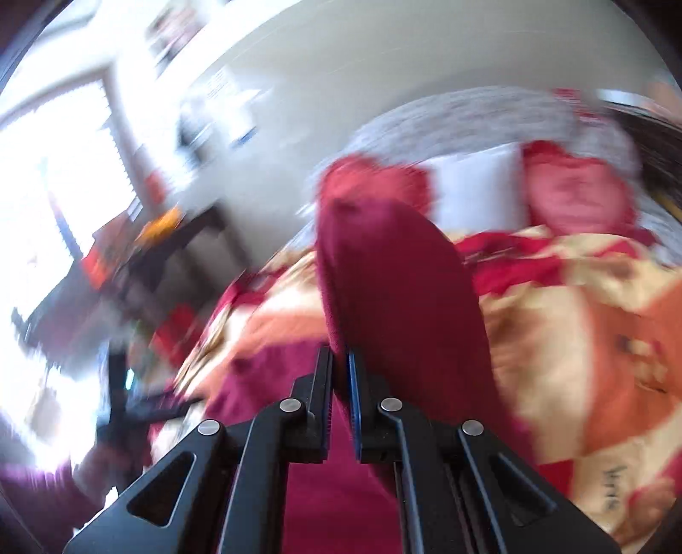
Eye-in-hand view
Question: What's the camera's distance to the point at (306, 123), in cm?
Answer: About 116.6 centimetres.

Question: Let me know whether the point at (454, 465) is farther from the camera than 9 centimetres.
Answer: No.

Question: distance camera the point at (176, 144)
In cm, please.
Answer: About 147.2 centimetres.

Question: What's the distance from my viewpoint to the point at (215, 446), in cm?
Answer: About 5.9 centimetres.

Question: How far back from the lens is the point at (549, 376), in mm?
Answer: About 211 millimetres.

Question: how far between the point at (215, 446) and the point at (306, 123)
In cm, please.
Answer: About 142.8 centimetres.

